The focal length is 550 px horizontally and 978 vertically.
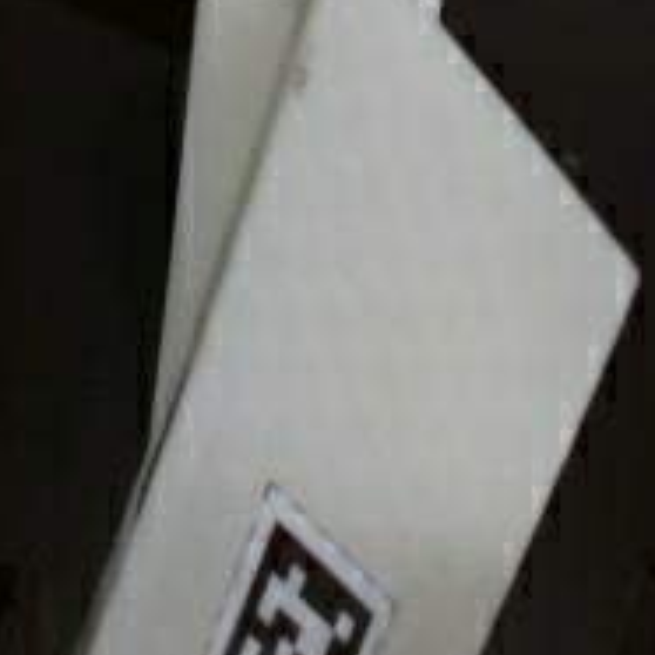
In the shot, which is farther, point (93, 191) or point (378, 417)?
point (93, 191)

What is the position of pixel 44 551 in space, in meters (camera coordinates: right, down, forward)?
(-0.133, 0.059, 0.259)

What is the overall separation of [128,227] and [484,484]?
191 millimetres

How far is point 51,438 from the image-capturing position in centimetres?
25.1

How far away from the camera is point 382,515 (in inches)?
3.62

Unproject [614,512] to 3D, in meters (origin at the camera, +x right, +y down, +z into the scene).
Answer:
(0.151, 0.055, 0.300)

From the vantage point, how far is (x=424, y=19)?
8.0 centimetres

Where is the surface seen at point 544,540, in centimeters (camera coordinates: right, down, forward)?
(11.3, 6.3, 29.6)

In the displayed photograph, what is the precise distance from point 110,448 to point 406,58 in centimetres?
21.5

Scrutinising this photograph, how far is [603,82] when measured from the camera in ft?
0.858

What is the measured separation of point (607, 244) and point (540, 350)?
0.045 ft

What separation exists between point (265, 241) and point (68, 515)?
0.215m

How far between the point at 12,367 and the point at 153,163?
8.1 cm

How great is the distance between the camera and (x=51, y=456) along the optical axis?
0.252 m

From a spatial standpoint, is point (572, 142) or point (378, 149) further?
point (572, 142)

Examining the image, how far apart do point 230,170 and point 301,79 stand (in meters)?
0.032

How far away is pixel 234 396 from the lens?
0.282 ft

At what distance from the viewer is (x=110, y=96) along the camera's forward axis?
0.232 metres

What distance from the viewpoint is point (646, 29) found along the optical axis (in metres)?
0.261

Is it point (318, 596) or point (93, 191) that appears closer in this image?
point (318, 596)

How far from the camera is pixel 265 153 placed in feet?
0.267
